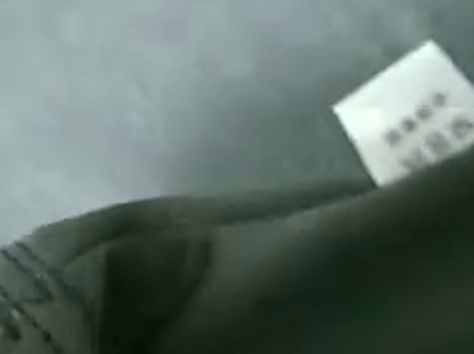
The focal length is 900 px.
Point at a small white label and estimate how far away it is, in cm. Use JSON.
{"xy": [417, 114], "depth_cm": 20.0}
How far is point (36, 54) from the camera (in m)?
0.244
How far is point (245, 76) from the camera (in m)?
0.218
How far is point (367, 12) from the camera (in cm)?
21.1
